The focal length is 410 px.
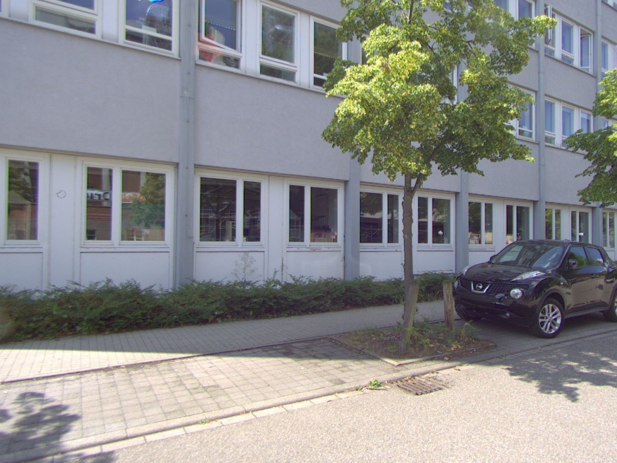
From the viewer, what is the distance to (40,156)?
27.2 ft

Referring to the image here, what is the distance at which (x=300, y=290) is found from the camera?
8837mm

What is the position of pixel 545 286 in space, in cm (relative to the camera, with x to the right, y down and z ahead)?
(402, 90, 673)

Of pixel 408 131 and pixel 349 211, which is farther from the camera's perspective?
pixel 349 211

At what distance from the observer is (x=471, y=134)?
663 centimetres

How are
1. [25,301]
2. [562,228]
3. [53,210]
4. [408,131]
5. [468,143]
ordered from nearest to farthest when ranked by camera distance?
1. [408,131]
2. [468,143]
3. [25,301]
4. [53,210]
5. [562,228]

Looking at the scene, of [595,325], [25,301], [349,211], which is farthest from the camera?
[349,211]

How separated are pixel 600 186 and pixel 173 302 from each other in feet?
35.6

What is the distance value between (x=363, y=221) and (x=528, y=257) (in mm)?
12518

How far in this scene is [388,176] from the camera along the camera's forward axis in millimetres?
5277

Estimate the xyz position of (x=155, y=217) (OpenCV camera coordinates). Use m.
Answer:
(-3.75, -0.32, 10.36)

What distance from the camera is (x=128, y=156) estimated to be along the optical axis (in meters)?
9.10

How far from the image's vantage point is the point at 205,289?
28.0ft

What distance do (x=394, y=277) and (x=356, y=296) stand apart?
192cm

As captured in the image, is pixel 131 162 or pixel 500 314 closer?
pixel 500 314

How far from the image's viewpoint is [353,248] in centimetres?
1153

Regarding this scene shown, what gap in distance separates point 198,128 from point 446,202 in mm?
8659

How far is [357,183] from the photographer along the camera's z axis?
12022 millimetres

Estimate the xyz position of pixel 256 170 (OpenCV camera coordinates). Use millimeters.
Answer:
(-1297, -1489, 10501)

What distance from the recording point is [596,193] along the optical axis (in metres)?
10.3

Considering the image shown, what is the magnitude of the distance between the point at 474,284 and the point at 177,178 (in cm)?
654

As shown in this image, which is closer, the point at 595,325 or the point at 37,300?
the point at 37,300

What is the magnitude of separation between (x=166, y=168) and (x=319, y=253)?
4.45 m
